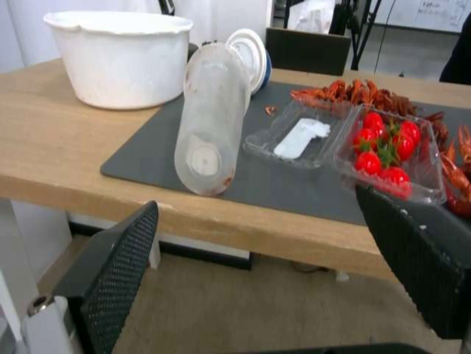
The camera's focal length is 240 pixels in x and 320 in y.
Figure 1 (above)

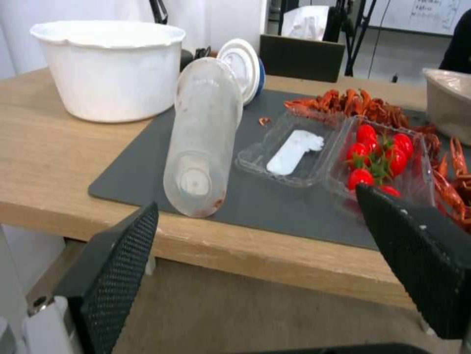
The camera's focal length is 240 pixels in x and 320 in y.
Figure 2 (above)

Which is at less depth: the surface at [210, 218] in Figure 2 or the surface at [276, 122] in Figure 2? surface at [210, 218] in Figure 2
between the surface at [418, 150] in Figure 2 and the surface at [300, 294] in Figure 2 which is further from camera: surface at [300, 294] in Figure 2
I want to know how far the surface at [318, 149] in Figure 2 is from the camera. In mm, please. 346
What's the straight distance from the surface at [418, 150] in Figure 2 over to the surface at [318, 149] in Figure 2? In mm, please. 131
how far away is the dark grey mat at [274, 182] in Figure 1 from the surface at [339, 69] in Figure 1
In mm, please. 553
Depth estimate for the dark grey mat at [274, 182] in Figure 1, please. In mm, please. 268
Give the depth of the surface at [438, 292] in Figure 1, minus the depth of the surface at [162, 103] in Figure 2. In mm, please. -342
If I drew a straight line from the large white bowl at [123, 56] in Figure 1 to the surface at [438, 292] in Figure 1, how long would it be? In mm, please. 386
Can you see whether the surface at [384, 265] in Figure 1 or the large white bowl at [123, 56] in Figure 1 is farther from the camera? large white bowl at [123, 56] in Figure 1
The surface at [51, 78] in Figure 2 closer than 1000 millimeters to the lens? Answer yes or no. yes
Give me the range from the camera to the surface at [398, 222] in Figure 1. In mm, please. 87
